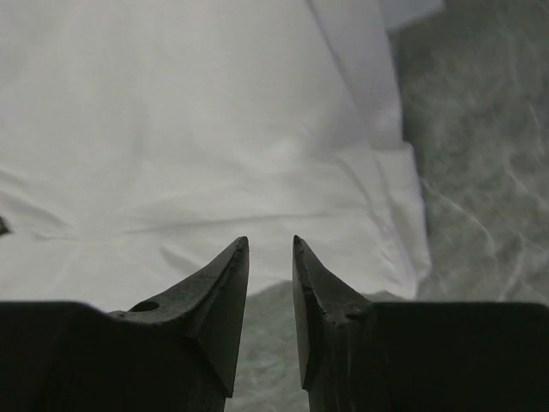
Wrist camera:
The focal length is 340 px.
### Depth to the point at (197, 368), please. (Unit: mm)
67 millimeters

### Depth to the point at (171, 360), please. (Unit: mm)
54 millimeters

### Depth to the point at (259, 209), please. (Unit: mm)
211 millimeters

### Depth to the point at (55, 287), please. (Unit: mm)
255 millimeters

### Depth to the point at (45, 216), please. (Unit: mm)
220 millimeters

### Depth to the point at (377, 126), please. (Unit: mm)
181 millimeters

